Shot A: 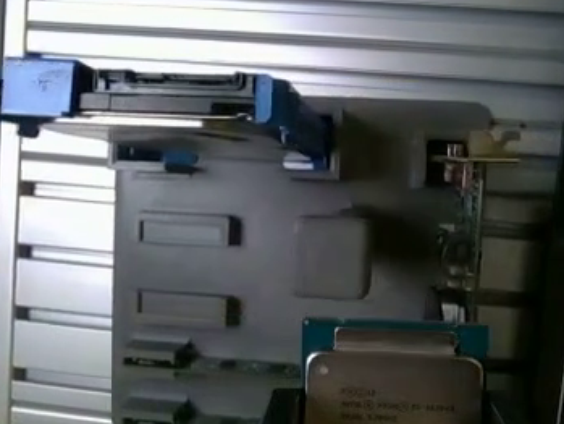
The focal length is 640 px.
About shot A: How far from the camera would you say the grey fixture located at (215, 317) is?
Approx. 36.8cm
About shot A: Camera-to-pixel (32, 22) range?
Approx. 40.2cm
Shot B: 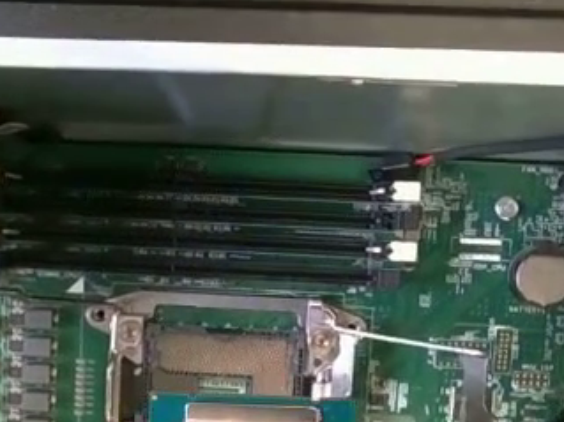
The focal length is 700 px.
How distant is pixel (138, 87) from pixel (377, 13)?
Approx. 8.7cm
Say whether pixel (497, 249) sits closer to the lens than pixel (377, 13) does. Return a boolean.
False
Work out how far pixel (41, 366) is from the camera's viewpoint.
Approx. 24.5cm
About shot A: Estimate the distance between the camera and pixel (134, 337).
Approx. 38.6cm
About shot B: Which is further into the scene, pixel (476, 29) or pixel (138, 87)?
Pixel (138, 87)
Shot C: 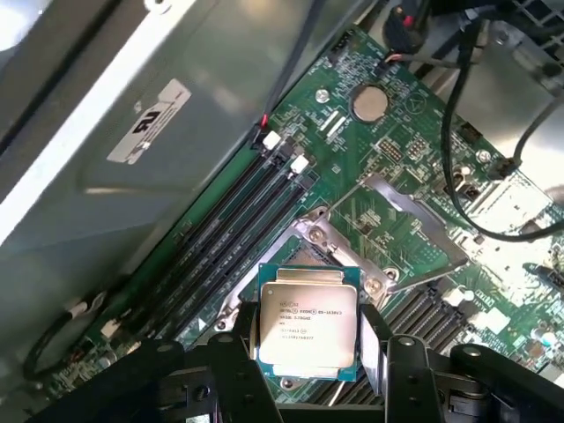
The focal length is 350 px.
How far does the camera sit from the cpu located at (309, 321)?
Approx. 14.1cm
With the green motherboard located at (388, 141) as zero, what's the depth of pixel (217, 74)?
Approx. -9.0cm
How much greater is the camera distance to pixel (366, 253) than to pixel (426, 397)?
Approx. 13.8cm
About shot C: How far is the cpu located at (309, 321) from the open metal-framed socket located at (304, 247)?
Approx. 7.2cm
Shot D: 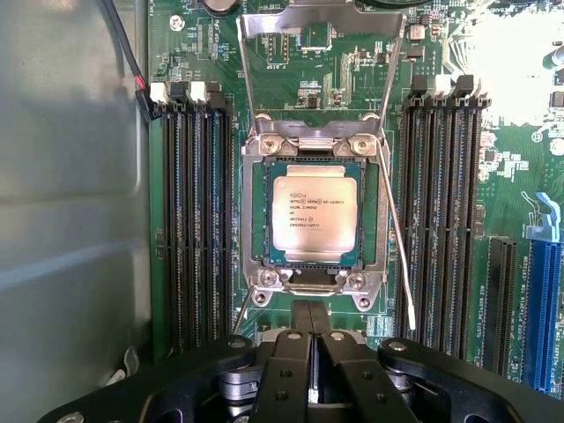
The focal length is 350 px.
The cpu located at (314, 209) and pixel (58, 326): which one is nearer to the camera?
Pixel (58, 326)
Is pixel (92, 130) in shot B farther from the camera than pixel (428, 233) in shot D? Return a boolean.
True
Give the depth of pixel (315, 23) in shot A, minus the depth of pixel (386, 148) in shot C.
15.9cm
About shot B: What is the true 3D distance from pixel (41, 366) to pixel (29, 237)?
Approx. 4.8cm
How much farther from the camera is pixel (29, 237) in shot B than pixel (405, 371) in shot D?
15.4cm
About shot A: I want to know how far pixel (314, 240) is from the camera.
Approx. 22.6cm
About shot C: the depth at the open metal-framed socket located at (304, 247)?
Approx. 20.9cm
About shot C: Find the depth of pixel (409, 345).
Approx. 10.2cm
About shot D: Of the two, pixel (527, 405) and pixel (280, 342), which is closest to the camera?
Pixel (527, 405)
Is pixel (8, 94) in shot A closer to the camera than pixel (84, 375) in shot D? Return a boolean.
False
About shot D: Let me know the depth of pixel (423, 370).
Approx. 9.3cm
